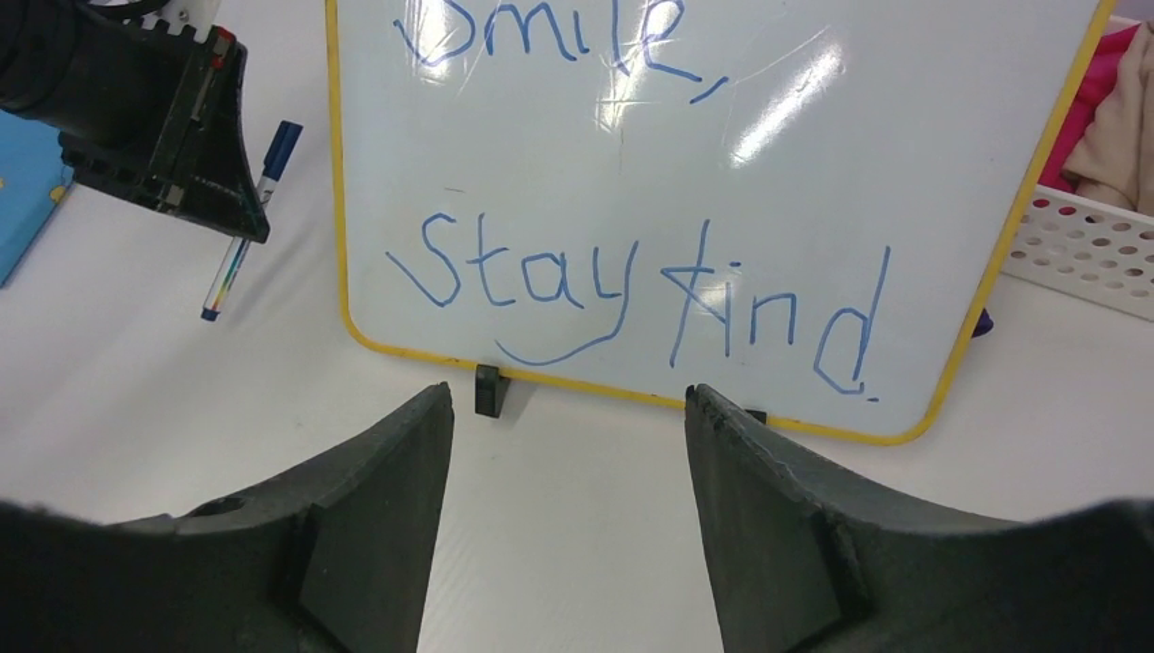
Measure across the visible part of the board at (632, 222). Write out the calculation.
Actual size ≈ 35.0 cm
Endpoints: (336, 222), (1018, 222)
Size in the image = 1018 − 336 = 682 px
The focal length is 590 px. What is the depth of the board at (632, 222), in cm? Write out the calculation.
Distance = focal length × actual size ÷ size in the image = 590 × 35.0 ÷ 682 = 30.3 cm
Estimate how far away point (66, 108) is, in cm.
25.5
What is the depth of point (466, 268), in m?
0.332
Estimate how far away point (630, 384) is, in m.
0.342
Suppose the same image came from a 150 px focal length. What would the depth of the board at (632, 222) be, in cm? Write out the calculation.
Distance = focal length × actual size ÷ size in the image = 150 × 35.0 ÷ 682 = 7.7 cm
